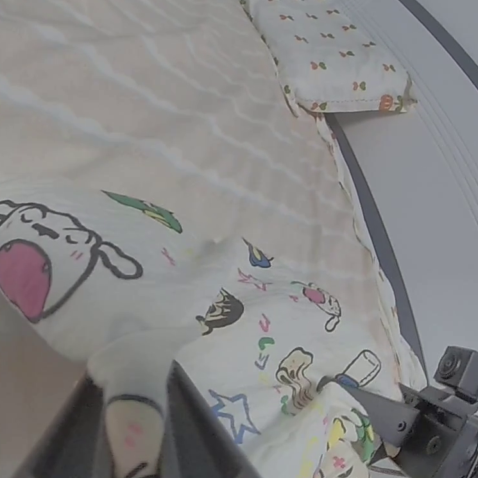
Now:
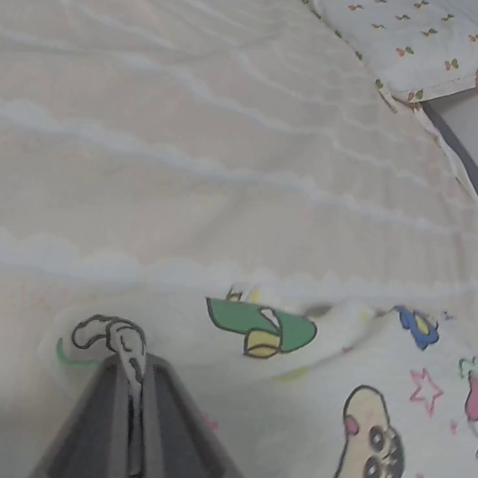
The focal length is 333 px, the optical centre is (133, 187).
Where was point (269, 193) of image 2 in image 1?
[136, 155]
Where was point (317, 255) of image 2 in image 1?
[166, 209]
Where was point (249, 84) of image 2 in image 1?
[149, 67]
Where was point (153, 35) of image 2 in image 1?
[74, 11]
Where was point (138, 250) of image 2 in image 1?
[17, 176]
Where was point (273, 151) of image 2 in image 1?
[150, 124]
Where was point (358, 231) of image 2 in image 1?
[212, 201]
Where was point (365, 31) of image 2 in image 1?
[287, 41]
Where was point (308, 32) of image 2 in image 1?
[232, 31]
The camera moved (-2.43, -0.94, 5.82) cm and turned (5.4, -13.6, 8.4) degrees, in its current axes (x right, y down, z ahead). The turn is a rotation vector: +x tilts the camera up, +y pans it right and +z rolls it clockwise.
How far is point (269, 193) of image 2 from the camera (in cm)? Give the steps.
Same point in image 1: (136, 155)
Lens distortion: too large to triangulate
Depth ≈ 21.1 cm
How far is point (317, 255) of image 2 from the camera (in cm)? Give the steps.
Same point in image 1: (166, 209)
Lens distortion: too large to triangulate
Depth ≈ 19.6 cm
